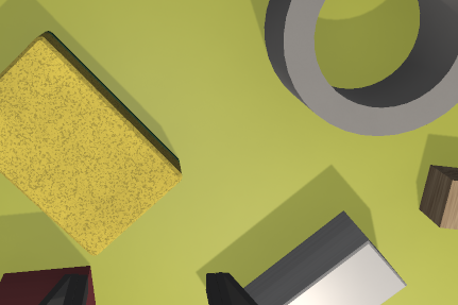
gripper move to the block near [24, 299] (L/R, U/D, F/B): 7 cm left; 11 cm down; 18 cm forward.
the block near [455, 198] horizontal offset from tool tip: 18 cm right.
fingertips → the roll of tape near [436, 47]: 24 cm.
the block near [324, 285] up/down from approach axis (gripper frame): 9 cm down.
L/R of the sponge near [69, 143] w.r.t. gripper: Left.
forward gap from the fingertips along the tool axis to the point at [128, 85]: 21 cm.
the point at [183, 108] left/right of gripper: Right.
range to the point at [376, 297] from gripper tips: 24 cm.
